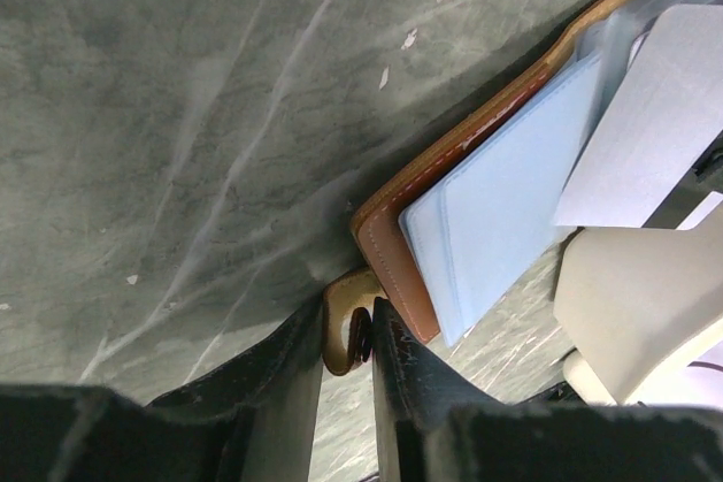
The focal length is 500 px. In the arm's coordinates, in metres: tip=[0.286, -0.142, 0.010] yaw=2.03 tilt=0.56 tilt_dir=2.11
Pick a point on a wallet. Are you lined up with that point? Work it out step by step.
Wallet: pixel (376, 228)
Where the gripper would land: (346, 306)
Gap right in the image ≈ 0.005 m
Gap up in the image ≈ 0.039 m
Image right, in the arm's axes = (cos(yaw), sin(yaw)) = (cos(2.03), sin(2.03)) = (-0.443, 0.896)
Image up, in the arm's axes = (-sin(yaw), cos(yaw)) = (-0.896, -0.443)
Move = gap right * image right + gap up * image up = 0.005 * (-0.443, 0.896) + 0.039 * (-0.896, -0.443) = (-0.037, -0.013) m
Target = tip + move = (0.286, -0.142) + (-0.037, -0.013) = (0.249, -0.155) m
Distance to move = sqrt((-0.037)^2 + (-0.013)^2) = 0.039 m
Lined up (within 0.02 m)? 0.039 >= 0.02, so no
